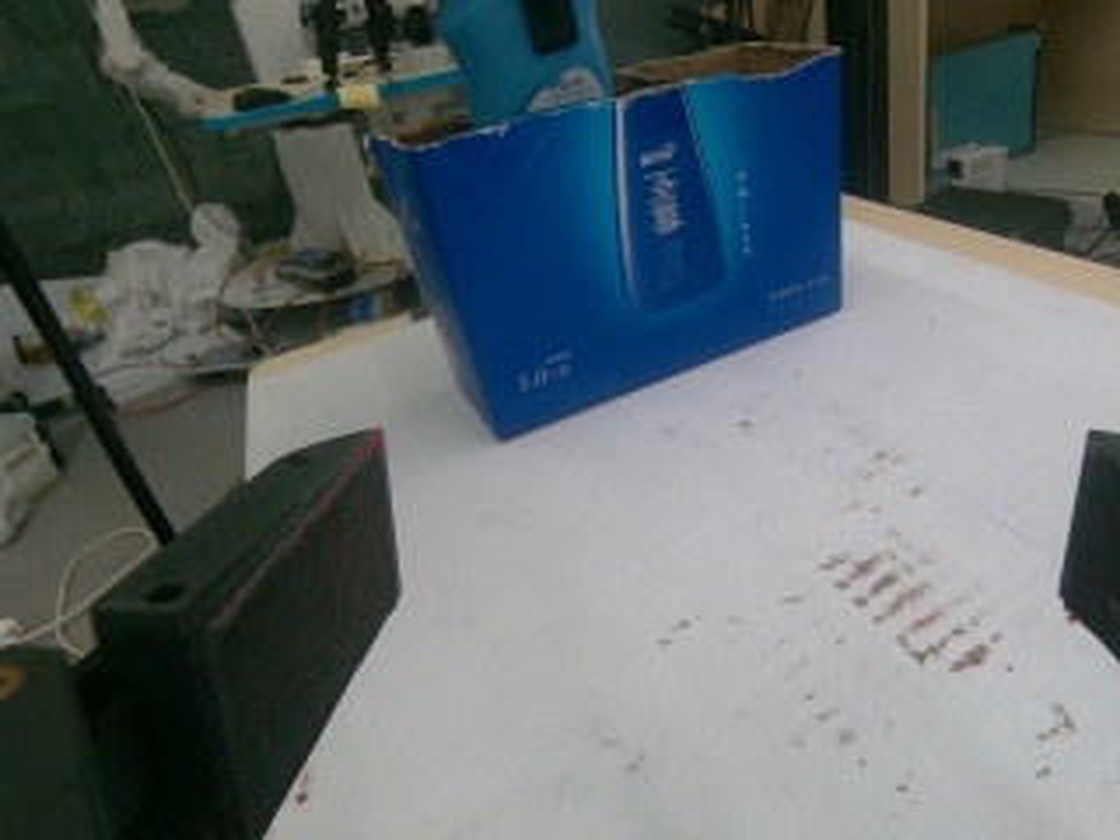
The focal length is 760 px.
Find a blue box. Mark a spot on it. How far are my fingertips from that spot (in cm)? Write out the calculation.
Where the fingertips would meet: pixel (717, 463), depth ≈ 11.2 cm
Blue box: pixel (617, 222), depth ≈ 42.4 cm
Forward = object depth - fingertip depth = 42.4 - 11.2 = 31.2 cm
Right of the fingertips ≈ -3.1 cm
Down from the fingertips ≈ -11.6 cm
Straight-line distance = sqrt(forward^2 + right^2 + down^2) = sqrt(31.2^2 + (-3.1)^2 + (-11.6)^2) = 33.4 cm
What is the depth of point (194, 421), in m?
3.00
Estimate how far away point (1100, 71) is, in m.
2.50
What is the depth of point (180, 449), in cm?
280.7
